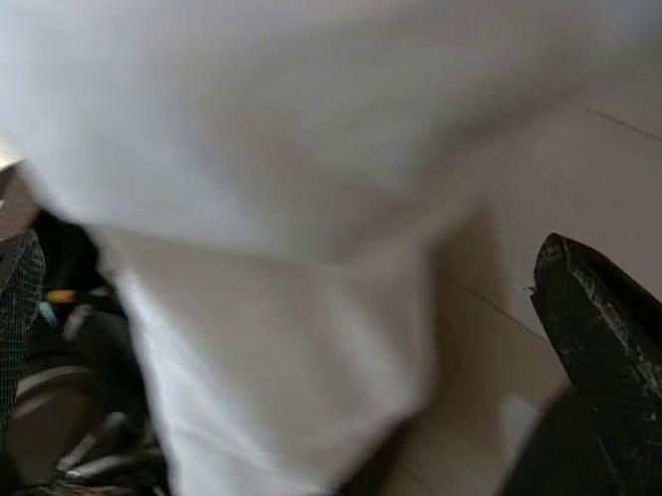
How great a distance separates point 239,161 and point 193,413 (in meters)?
0.09

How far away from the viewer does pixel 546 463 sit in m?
0.61

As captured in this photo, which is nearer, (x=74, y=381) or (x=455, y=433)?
(x=74, y=381)

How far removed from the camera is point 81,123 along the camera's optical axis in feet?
0.34

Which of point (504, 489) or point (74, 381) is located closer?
point (74, 381)

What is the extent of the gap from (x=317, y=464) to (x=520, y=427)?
53.7cm

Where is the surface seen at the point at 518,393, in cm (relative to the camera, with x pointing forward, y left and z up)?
(65.7, -18.1, -14.4)

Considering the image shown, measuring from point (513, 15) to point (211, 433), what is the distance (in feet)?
0.41

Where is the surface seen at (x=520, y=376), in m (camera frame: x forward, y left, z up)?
(0.656, -0.182, -0.127)

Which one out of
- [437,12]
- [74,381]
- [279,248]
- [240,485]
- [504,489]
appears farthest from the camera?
[504,489]

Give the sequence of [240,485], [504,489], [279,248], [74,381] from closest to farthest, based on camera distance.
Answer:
[279,248]
[240,485]
[74,381]
[504,489]

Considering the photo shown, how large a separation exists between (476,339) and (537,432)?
10.6 cm

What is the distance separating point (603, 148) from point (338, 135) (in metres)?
0.57

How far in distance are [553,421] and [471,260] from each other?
0.564ft

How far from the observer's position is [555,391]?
64.2cm

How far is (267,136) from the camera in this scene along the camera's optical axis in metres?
0.10

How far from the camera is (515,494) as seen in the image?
620mm

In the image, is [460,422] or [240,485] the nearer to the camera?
[240,485]

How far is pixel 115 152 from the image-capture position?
0.10 metres

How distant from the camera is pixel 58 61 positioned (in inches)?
3.88

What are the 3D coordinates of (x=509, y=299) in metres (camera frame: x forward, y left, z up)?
(0.662, -0.172, -0.052)

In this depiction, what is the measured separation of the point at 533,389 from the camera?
25.64 inches

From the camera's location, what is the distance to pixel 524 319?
65.8 cm
